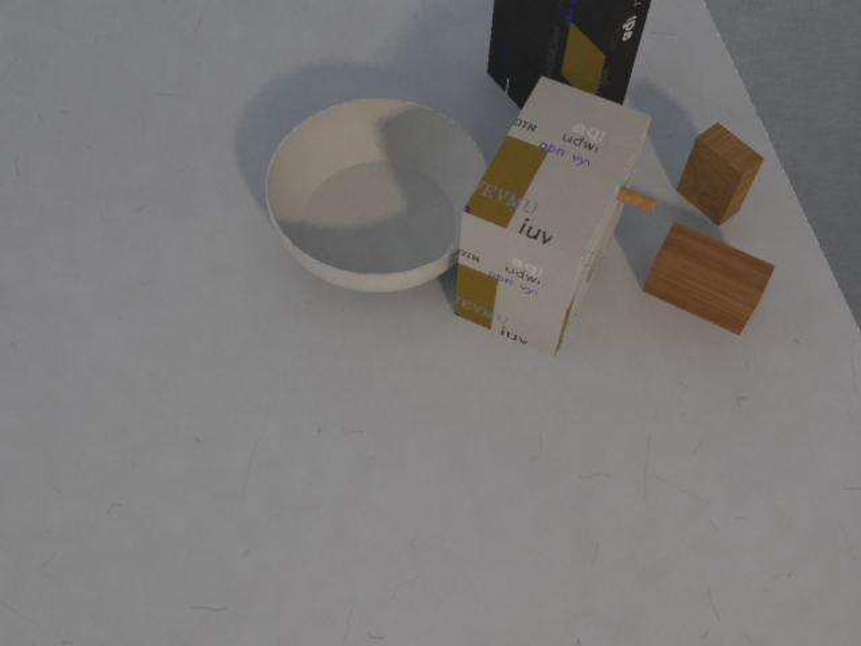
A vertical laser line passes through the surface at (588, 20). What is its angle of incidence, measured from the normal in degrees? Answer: 90
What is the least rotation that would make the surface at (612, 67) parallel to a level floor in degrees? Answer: 90
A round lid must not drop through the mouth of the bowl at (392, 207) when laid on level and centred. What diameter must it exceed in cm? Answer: 12.8
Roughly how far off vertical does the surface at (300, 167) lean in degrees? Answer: 31
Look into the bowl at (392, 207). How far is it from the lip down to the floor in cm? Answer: 3.8
